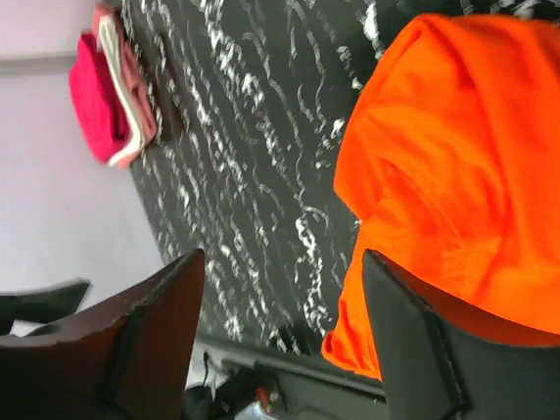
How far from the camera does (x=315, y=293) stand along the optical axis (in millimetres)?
503

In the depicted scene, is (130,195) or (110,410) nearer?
(110,410)

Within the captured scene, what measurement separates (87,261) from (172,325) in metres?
0.862

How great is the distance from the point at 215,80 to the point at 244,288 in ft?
1.097

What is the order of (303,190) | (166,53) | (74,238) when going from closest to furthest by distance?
(303,190) < (166,53) < (74,238)

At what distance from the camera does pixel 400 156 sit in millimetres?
302

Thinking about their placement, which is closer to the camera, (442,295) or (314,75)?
(442,295)

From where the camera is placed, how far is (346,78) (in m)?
0.366

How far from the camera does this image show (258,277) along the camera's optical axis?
1.973 ft

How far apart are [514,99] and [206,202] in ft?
1.662

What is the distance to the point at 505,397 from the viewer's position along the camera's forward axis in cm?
5.7

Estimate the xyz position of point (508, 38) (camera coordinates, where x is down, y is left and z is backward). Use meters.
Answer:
(-0.108, -0.145, -0.236)

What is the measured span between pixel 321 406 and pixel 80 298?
379 millimetres

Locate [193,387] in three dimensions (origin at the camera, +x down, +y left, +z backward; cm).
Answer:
(30.9, 15.1, -67.0)

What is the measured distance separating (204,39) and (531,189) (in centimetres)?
44.4

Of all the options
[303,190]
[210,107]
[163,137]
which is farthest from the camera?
[163,137]

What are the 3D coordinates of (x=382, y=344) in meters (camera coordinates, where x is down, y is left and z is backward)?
(0.042, -0.032, -0.120)

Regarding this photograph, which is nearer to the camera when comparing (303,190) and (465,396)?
(465,396)

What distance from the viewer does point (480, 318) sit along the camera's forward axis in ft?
0.263

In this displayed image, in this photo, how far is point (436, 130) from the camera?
0.900 feet

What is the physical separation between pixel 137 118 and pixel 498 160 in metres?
0.615

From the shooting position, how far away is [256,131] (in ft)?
1.627

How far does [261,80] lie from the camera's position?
45.8 cm
